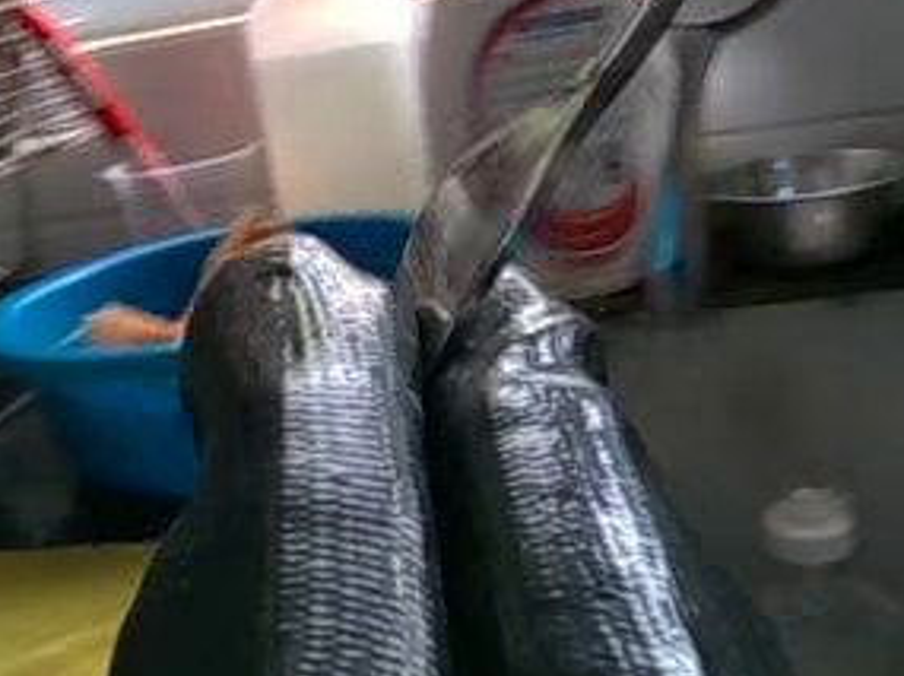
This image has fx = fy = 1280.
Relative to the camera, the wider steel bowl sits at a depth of 47.6 centimeters.
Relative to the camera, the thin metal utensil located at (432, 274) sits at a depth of 9.6 centimeters.
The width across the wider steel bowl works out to 6.7 centimeters.
